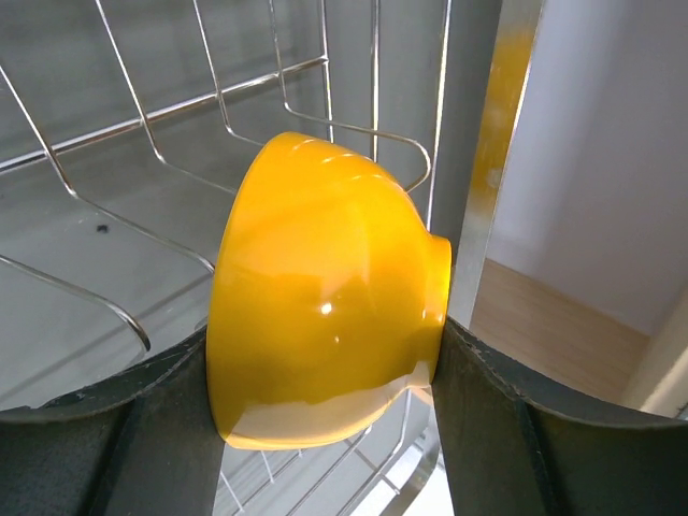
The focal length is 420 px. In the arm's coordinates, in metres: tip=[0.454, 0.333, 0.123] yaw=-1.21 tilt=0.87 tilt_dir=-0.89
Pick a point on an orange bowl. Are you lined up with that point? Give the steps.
Orange bowl: at (323, 290)
Going straight down, the gripper lands at: (182, 223)
Offset right in the image ≈ -0.021 m (as if seen from straight overhead; perspective puts the point's pixel right of the landing spot)
Offset up in the image ≈ 0.033 m (as if seen from straight overhead; perspective puts the point's pixel below the landing spot)
Image right, in the arm's axes = (cos(yaw), sin(yaw)) = (cos(-1.21), sin(-1.21)) = (0.353, -0.936)
Image up, in the arm's axes = (-sin(yaw), cos(yaw)) = (0.936, 0.353)
Move = offset right · image right + offset up · image up = -0.021 · (0.353, -0.936) + 0.033 · (0.936, 0.353) = (0.023, 0.031) m
Goal = tip + move = (0.454, 0.333) + (0.023, 0.031) = (0.477, 0.364) m
Distance to move = √(0.023² + 0.031²) = 0.039 m
Lined up (within 0.02 m)? 0.039 ≥ 0.02, so no
